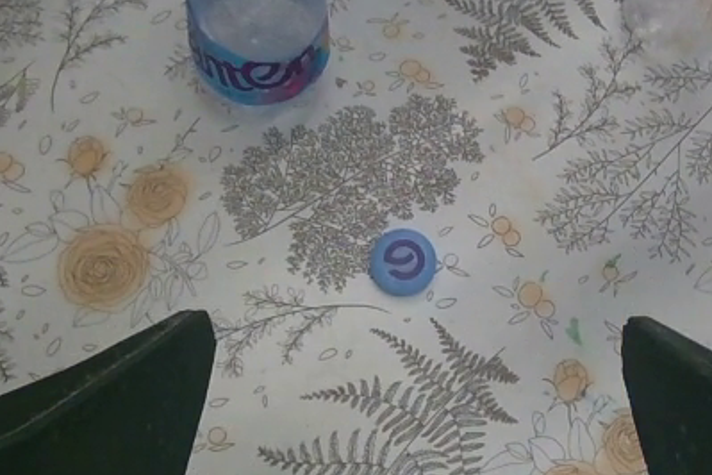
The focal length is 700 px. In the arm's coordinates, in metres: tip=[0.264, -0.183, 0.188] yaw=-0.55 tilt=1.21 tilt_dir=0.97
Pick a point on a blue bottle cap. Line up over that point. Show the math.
Blue bottle cap: at (405, 265)
Going straight down, the gripper lands at: (364, 412)
Gap right in the picture ≈ 0.016 m
Gap up in the picture ≈ 0.066 m
Picture right, in the arm's axes = (cos(yaw), sin(yaw)) = (cos(-0.55), sin(-0.55)) = (0.853, -0.523)
Picture up, in the arm's axes = (-sin(yaw), cos(yaw)) = (0.523, 0.853)
Move = gap right · picture right + gap up · picture up = 0.016 · (0.853, -0.523) + 0.066 · (0.523, 0.853) = (0.048, 0.048) m
Goal = tip + move = (0.264, -0.183) + (0.048, 0.048) = (0.312, -0.135) m
Distance to move = √(0.048² + 0.048²) = 0.068 m
Already lined up (within 0.02 m)? 0.068 ≥ 0.02, so no
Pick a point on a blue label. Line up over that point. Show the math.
Blue label: at (250, 83)
Going straight down, the gripper lands at: (364, 412)
Gap right in the picture ≈ -0.057 m
Gap up in the picture ≈ 0.131 m
Picture right, in the arm's axes = (cos(yaw), sin(yaw)) = (cos(-0.55), sin(-0.55)) = (0.853, -0.523)
Picture up, in the arm's axes = (-sin(yaw), cos(yaw)) = (0.523, 0.853)
Move = gap right · picture right + gap up · picture up = -0.057 · (0.853, -0.523) + 0.131 · (0.523, 0.853) = (0.020, 0.142) m
Goal = tip + move = (0.264, -0.183) + (0.020, 0.142) = (0.284, -0.041) m
Distance to move = √(0.020² + 0.142²) = 0.143 m
Already lined up (within 0.02 m)? 0.143 ≥ 0.02, so no
